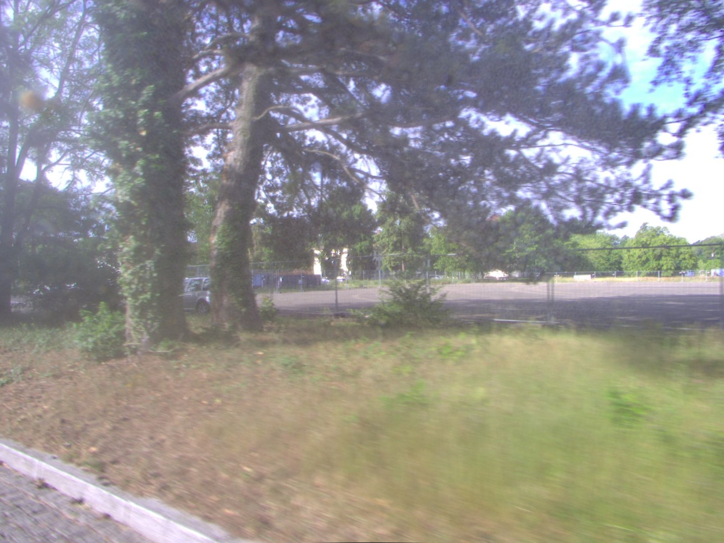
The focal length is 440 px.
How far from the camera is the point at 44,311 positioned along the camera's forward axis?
1451cm

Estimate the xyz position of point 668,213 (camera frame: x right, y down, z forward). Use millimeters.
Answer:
(5630, -1016, 8119)

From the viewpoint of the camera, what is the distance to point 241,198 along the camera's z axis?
923 centimetres

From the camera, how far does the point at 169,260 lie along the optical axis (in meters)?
6.64

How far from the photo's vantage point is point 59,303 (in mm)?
13401

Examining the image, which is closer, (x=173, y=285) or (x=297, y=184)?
(x=173, y=285)

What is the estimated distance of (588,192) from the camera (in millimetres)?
8417

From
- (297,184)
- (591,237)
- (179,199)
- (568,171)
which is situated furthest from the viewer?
(297,184)

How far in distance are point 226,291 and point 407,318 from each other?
15.4 ft

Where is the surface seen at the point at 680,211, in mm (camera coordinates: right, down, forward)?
(5732, -1042, 7931)

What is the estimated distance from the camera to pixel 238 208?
914cm

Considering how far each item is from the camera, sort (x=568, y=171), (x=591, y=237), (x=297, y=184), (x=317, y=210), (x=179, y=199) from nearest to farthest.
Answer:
1. (x=179, y=199)
2. (x=568, y=171)
3. (x=591, y=237)
4. (x=297, y=184)
5. (x=317, y=210)

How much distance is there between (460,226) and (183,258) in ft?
20.2

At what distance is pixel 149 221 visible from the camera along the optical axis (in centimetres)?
639

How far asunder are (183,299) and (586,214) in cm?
764

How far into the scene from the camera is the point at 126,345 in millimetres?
6365

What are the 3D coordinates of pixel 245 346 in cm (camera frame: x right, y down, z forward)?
(-174, 108, 661)

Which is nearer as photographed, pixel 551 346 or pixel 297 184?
pixel 551 346

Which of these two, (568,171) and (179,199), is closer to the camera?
(179,199)

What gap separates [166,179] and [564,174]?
6.88 metres

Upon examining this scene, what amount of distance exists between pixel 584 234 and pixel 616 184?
1.97 meters

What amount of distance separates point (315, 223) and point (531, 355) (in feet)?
35.5

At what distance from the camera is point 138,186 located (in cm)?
618
